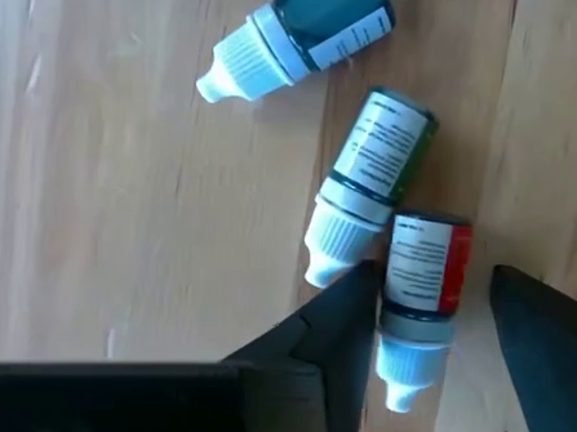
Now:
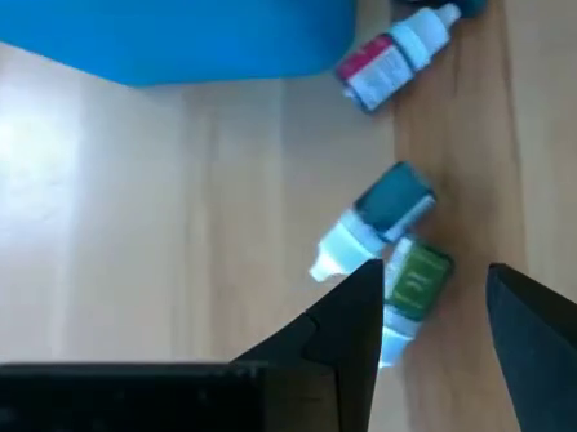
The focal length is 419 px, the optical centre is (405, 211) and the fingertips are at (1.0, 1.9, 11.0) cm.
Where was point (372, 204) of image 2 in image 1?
[300, 4]
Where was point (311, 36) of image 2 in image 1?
out of view
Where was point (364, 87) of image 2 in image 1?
out of view
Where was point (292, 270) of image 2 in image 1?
[172, 75]
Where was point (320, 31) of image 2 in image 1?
out of view
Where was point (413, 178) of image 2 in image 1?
out of view
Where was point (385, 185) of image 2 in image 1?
out of view
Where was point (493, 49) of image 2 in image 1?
out of view
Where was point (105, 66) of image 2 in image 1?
out of view
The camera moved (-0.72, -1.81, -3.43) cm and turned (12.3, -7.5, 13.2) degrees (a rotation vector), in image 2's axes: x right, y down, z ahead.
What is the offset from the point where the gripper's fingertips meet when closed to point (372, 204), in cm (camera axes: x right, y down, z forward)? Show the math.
In image 1: (300, 4)
Lens distortion: small
Corrected for the turn = (300, 4) rotated by (-12.3, 7.5, -13.2) degrees = (332, 130)
Shift in y = 130 − 204 = -74 px
Pixels from centre = 130 − 211 = -81 px
Depth = (focal length × move down − pixels from centre × move ahead) ÷ shift = (419 × (-1.81) − (-81) × (-3.43)) ÷ (-74) = (-758.39 − 277.83) ÷ (-74) = -1036.22 ÷ (-74) = 14.0 cm
Right of the camera = (x − centre x) × depth ÷ focal length = (372 − 405) × 14.0 ÷ 419 = -1.1 cm
Down from the camera = (y − centre y) × depth ÷ focal length = (204 − 211) × 14.0 ÷ 419 = -0.2 cm
Offset = (right, down, depth) − fingertips = (-1.1, -0.2, 14.0) − (1.0, 1.9, 11.0) = (-2.1, -2.1, 3.0) cm
Between the fingers? no
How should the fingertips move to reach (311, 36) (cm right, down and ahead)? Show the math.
In image 1: out of view, so can't triangulate
Estimated depth ≈ 13.4 cm
Right of the camera = (x − centre x) × depth ÷ focal length = (311 − 405) × 13.4 ÷ 419 = -3.0 cm
Down from the camera = (y − centre y) × depth ÷ focal length = (36 − 211) × 13.4 ÷ 419 = -5.6 cm
Offset = (right, down, depth) − fingertips = (-3.0, -5.6, 13.4) − (1.0, 1.9, 11.0) = (-4.0, -7.5, 2.4) cm
Between the fingers? no
